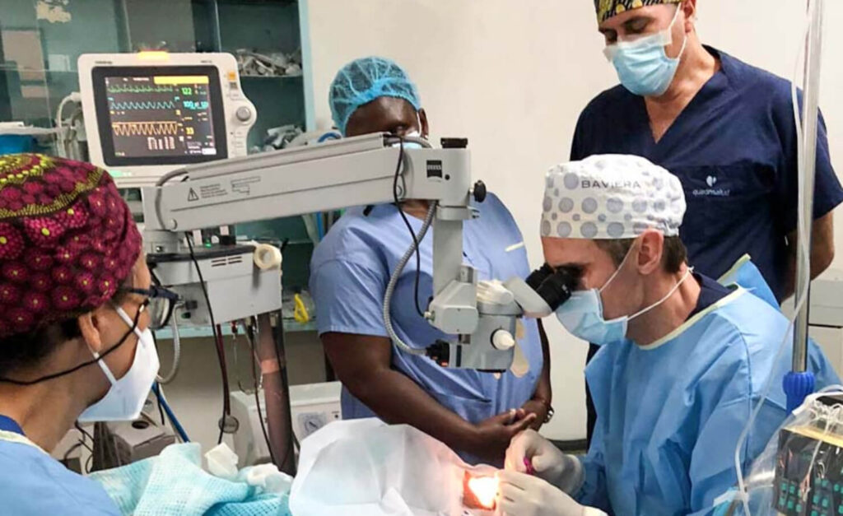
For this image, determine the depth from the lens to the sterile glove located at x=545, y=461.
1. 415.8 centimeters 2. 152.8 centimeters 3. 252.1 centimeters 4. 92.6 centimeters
2
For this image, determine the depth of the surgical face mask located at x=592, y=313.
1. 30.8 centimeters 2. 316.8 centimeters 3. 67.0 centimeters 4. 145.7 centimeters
4
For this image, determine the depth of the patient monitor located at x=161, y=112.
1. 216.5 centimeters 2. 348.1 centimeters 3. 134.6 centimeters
1
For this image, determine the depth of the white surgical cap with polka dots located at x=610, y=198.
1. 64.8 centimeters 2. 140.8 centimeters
2
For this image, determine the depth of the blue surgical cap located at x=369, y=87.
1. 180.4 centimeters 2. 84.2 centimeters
1
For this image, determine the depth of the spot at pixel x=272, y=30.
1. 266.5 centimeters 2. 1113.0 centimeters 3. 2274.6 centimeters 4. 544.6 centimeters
1
